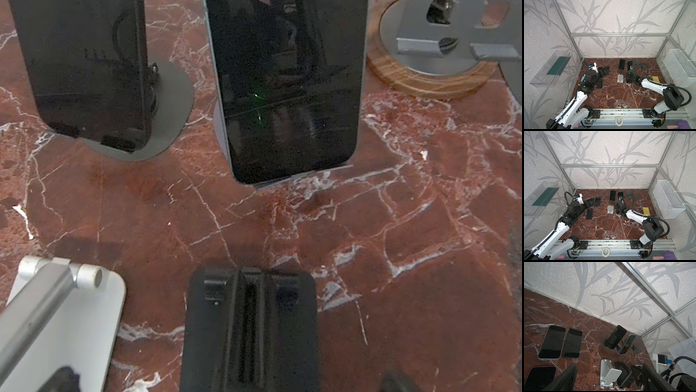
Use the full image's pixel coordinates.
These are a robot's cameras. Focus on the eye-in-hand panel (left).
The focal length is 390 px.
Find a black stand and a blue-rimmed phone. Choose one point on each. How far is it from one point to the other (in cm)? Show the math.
Black stand: at (248, 330), depth ≈ 17.0 cm
Blue-rimmed phone: at (290, 2), depth ≈ 16.3 cm
Gap in the image plane ≈ 13.2 cm
Depth gap = 17.0 - 16.3 = 0.7 cm
Distance = sqrt(gap in the image plane^2 + depth gap^2) = sqrt(13.2^2 + 0.7^2) = 13.2 cm
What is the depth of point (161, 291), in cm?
22.6
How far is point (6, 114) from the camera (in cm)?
29.0
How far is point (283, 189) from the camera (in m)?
0.25
